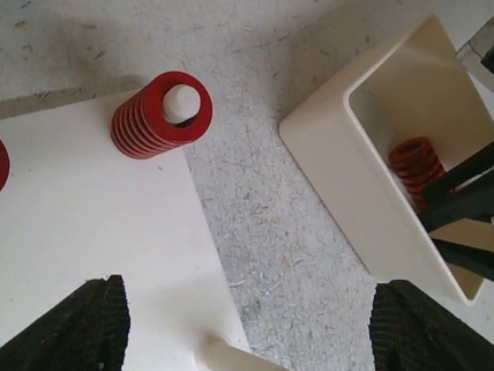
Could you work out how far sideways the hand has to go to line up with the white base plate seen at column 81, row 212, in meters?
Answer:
Best guess: 0.079 meters to the left.
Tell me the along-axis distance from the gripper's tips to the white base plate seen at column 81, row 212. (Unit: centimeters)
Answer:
9.9 centimeters along the approach axis.
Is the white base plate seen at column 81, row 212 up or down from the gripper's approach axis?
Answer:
To aim directly at the white base plate seen at column 81, row 212, the end effector must shift, in its own frame, down.
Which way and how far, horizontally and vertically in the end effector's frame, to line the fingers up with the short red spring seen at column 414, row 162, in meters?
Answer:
The in-plane displacement from the gripper axis to the short red spring seen at column 414, row 162 amounts to 0.113 meters to the right and 0.075 meters down.
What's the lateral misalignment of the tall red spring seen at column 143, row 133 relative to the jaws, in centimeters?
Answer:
It comes to 4.7 centimeters to the left.
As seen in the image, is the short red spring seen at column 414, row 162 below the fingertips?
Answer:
No.
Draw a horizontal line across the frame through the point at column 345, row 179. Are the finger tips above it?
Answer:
No.
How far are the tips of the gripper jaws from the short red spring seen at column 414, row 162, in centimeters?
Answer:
The short red spring seen at column 414, row 162 is 25.2 centimeters away.
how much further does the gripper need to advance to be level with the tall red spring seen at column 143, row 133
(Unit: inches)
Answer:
Roughly 3.9 inches ahead of the tips.
